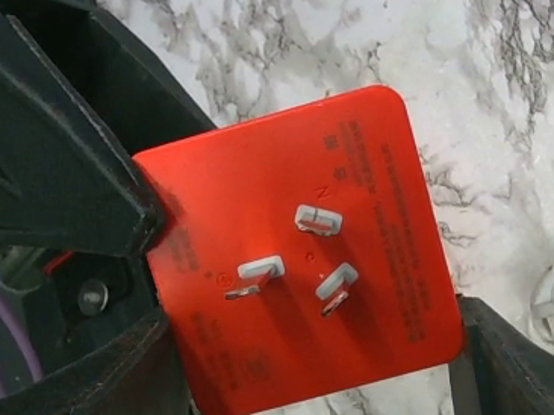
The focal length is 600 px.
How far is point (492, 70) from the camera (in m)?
0.420
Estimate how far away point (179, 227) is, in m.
0.120
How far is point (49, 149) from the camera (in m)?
0.116
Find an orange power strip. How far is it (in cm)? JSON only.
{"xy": [300, 265], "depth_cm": 12.1}
